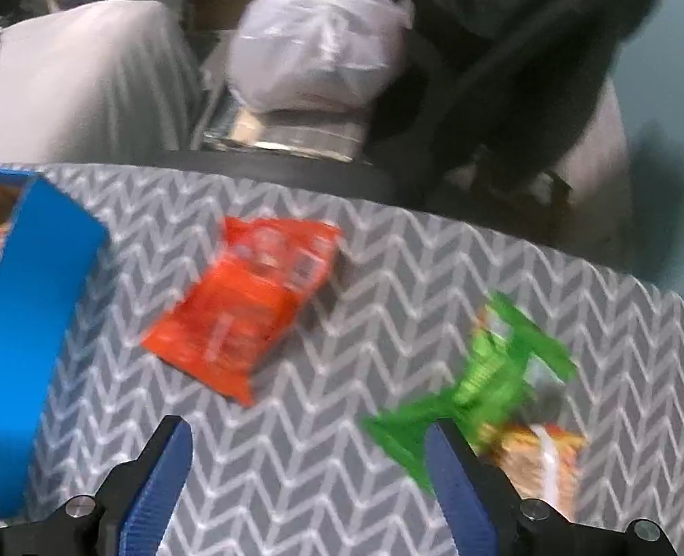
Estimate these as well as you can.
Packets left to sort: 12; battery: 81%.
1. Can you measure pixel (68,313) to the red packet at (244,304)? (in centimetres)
18
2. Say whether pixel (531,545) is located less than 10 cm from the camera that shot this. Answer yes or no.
yes
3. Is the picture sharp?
No, it looks rather blurry.
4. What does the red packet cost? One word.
Unknown
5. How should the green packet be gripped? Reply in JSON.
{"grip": "gentle", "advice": "close the fingers softly so the contents aren't crushed"}
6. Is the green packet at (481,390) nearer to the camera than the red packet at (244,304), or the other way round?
green packet
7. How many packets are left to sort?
There are 12 packets left to sort.
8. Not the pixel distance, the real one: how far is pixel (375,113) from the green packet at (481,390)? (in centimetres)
51
